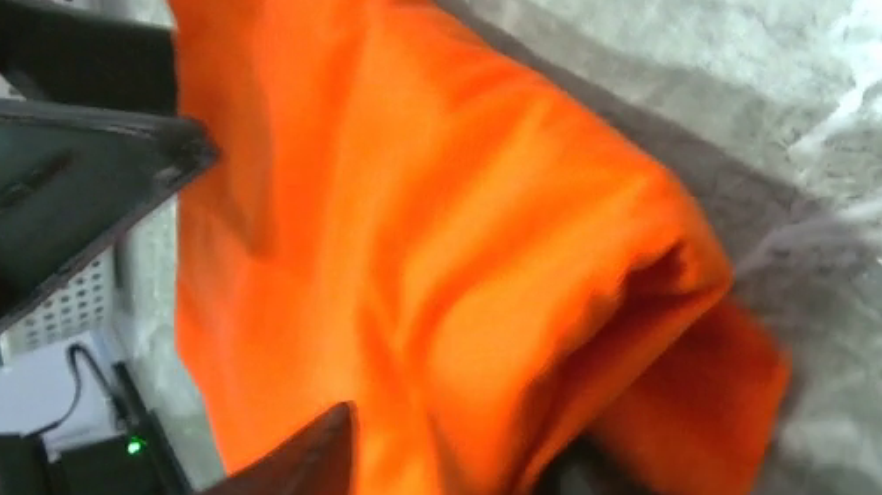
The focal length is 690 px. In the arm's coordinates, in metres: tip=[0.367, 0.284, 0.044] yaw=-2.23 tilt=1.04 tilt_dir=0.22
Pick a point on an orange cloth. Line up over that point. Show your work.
Orange cloth: pixel (422, 241)
Where the gripper would land: (444, 419)
Offset right in the image ≈ -0.003 m
Offset up in the image ≈ 0.038 m
Image right, in the arm's axes = (cos(yaw), sin(yaw)) = (cos(-2.23), sin(-2.23)) = (-0.612, -0.790)
Image up, in the arm's axes = (-sin(yaw), cos(yaw)) = (0.790, -0.612)
Move = offset right * image right + offset up * image up = -0.003 * (-0.612, -0.790) + 0.038 * (0.790, -0.612) = (0.032, -0.021) m
Target = tip + move = (0.367, 0.284) + (0.032, -0.021) = (0.399, 0.263) m
Distance to move = sqrt(0.032^2 + (-0.021)^2) = 0.038 m
Lined up already (within 0.02 m)? 0.038 >= 0.02, so no
